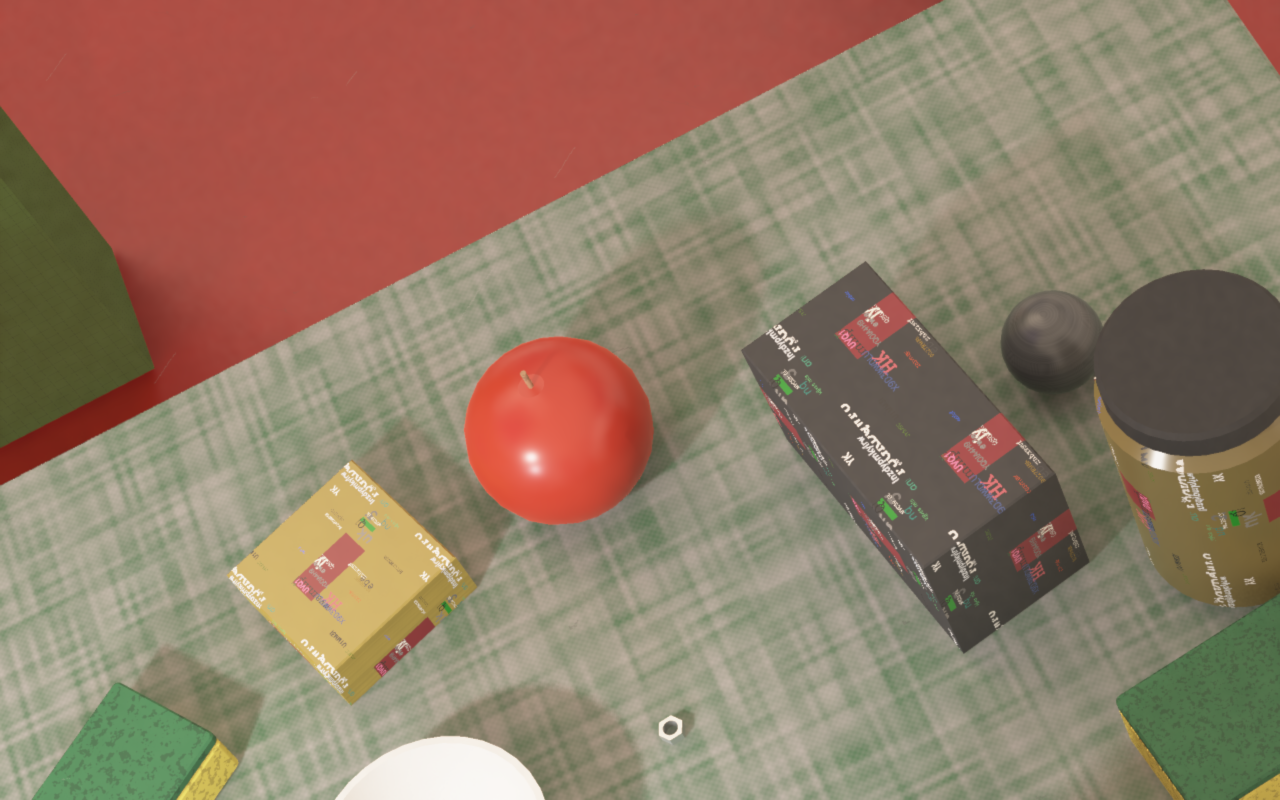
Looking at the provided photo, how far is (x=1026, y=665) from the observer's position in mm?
1259

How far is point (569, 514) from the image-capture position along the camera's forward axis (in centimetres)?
132.1

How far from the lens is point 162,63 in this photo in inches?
103.47

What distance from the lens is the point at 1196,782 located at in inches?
46.21

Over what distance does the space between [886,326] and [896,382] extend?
27 millimetres

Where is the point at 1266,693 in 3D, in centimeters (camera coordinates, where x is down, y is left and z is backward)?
(10.9, -23.3, -118.4)

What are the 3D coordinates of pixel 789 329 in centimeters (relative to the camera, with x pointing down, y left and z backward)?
(-2.8, -6.0, -128.5)

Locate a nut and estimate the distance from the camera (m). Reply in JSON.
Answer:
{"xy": [667, 725], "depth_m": 1.290}

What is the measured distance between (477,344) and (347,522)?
0.113 m

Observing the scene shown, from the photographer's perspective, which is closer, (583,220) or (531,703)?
(531,703)

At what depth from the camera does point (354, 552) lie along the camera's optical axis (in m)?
1.349

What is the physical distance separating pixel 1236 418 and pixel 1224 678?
0.113m

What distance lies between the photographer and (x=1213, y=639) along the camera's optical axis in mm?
1201

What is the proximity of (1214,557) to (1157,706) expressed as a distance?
0.201ft

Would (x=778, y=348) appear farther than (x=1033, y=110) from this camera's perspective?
No

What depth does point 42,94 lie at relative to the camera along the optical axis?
265.1 cm

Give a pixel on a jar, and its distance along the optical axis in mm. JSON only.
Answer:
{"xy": [1198, 429], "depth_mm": 1138}

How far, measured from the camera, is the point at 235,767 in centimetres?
134.2

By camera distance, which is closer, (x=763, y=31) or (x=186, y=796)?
(x=186, y=796)
